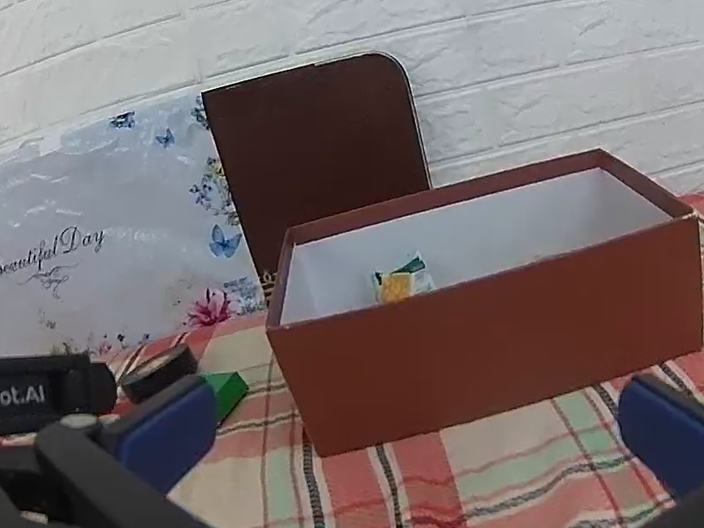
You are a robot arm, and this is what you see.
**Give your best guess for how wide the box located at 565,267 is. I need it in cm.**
In reality, the box located at 565,267 is 26.3 centimetres wide.

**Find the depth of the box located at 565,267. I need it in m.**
Measured from the camera, the box located at 565,267 is 0.360 metres away.

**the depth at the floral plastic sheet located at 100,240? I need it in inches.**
The floral plastic sheet located at 100,240 lies at roughly 23.8 inches from the camera.

